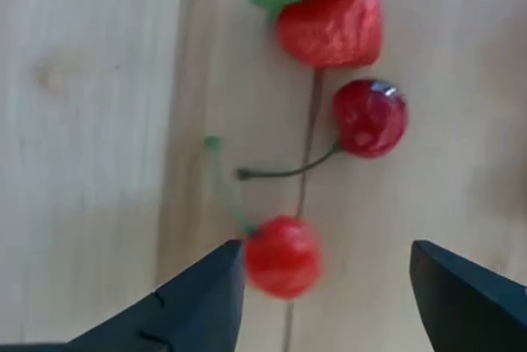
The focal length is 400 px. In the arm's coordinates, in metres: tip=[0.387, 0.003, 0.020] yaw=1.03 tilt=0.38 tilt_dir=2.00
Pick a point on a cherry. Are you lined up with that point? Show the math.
Cherry: at (282, 256)
Where the gripper would land: (318, 242)
Offset right in the image ≈ -0.014 m
Offset up in the image ≈ -0.002 m
Image right, in the arm's axes = (cos(yaw), sin(yaw)) = (cos(1.03), sin(1.03)) = (0.515, 0.857)
Image up, in the arm's axes = (-sin(yaw), cos(yaw)) = (-0.857, 0.515)
Move = offset right × image right + offset up × image up = -0.014 × (0.515, 0.857) + (-0.002) × (-0.857, 0.515) = (-0.005, -0.013) m
Target = tip + move = (0.387, 0.003) + (-0.005, -0.013) = (0.382, -0.010) m
Length of the move = √((-0.005)² + (-0.013)²) = 0.014 m
Lined up (within 0.02 m)? 0.014 < 0.02, so yes
